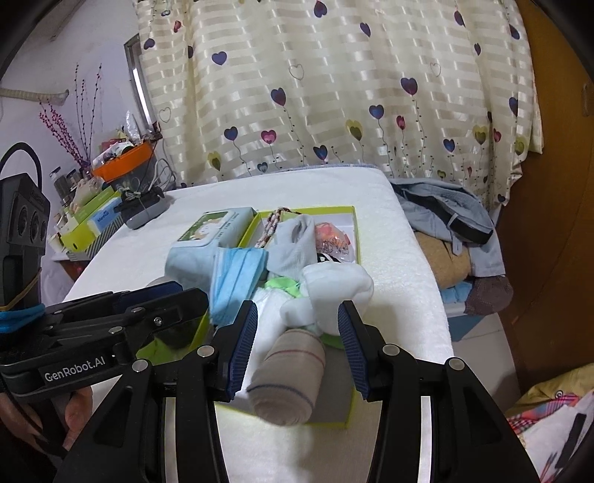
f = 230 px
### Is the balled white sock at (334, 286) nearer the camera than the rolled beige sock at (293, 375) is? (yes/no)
No

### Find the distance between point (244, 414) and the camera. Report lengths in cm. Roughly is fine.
16 cm

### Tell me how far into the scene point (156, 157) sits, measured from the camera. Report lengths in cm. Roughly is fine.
82 cm

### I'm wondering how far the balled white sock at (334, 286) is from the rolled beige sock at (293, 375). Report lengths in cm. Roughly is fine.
8 cm

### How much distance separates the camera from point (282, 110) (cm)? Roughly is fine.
64 cm

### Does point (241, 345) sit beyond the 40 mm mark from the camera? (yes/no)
Yes

